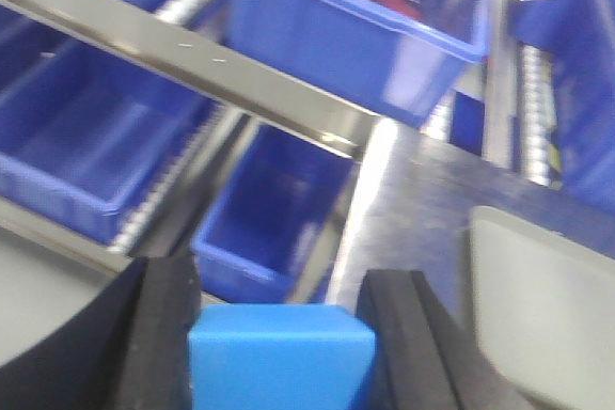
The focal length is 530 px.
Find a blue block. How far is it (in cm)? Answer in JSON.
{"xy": [279, 384], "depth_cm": 9.5}
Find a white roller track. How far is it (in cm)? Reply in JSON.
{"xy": [153, 198], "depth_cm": 113.7}
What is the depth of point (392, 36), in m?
0.67
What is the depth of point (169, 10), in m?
0.80
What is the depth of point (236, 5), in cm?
70.1
